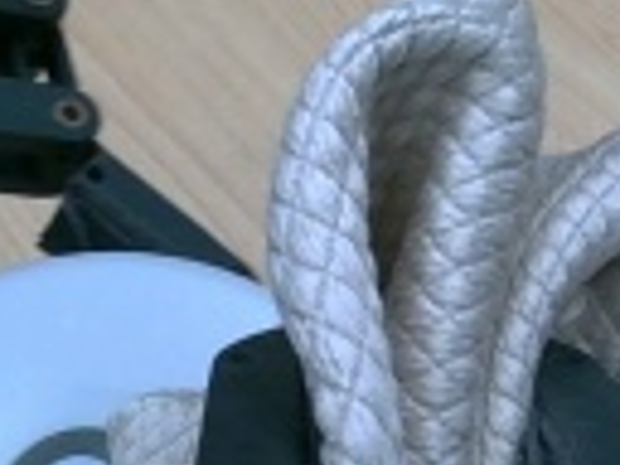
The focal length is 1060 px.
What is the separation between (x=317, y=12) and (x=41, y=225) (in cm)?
13.6

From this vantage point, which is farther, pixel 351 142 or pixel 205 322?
pixel 205 322

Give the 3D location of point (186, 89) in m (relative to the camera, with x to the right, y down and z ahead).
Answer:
(-0.042, -0.048, 0.367)

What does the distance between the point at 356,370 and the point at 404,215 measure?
18mm

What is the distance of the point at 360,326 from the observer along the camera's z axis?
0.081 metres

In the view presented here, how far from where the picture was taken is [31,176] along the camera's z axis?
173mm

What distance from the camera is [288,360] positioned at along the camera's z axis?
0.093 m

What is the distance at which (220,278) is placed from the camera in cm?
14.9

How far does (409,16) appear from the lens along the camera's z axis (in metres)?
0.085

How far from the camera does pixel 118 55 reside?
0.382 metres

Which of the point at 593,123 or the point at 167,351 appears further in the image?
the point at 593,123

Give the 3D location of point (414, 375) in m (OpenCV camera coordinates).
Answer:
(0.009, 0.012, 0.086)

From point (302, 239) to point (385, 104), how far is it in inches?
0.55

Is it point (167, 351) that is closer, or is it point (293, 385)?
point (293, 385)

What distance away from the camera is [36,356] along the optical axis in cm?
14.0

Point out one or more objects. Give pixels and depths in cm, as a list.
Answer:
- cloth (443,230): 8.8 cm

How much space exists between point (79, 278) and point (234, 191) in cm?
18.6

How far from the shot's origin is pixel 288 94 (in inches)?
14.36
